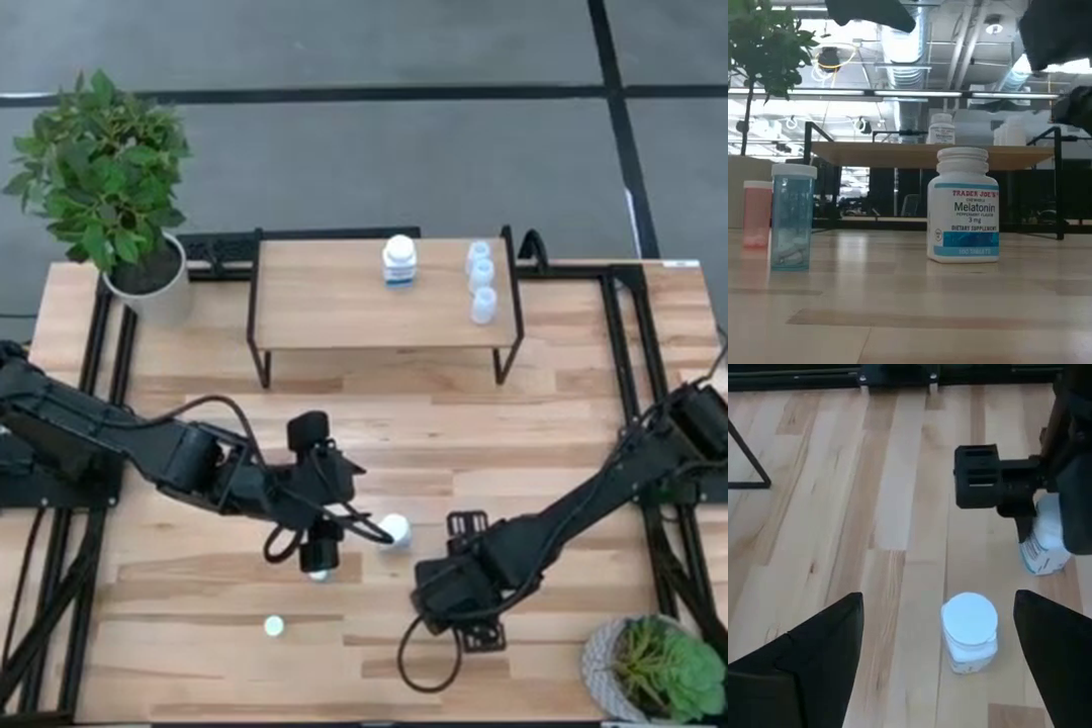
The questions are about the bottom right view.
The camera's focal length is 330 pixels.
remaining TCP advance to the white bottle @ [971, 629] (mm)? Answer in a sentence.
Looking down the gripper's axis, the fingertips are behind the white bottle @ [971, 629] by 102 mm.
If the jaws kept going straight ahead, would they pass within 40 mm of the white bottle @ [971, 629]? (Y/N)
N.
